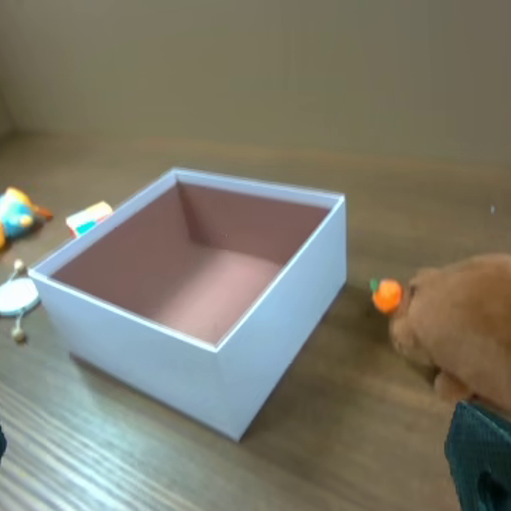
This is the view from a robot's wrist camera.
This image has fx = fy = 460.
Q1. After going 400 millimeters forward, am I still short of the brown plush at (479, 317)?
(A) No
(B) Yes
A1. A

Q2. Please say whether the brown plush at (479, 317) lies to the right of the robot's hand.
(A) No
(B) Yes
A2. B

